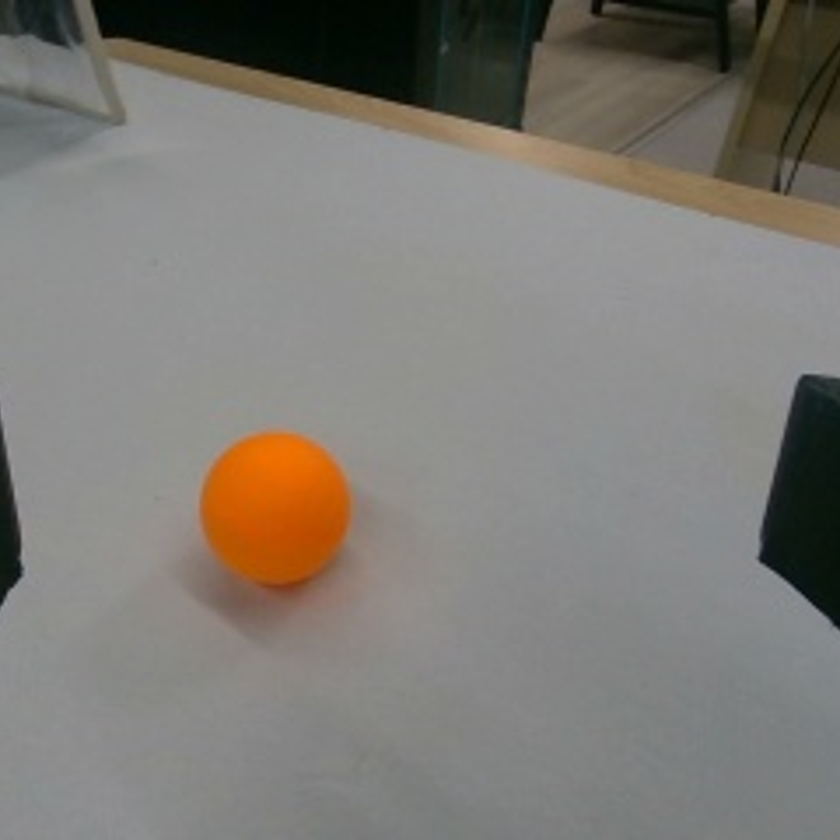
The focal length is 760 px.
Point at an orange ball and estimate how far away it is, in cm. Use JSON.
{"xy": [278, 498], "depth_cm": 19.1}
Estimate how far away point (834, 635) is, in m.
0.196
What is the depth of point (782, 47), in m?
1.246
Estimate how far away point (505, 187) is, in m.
0.412
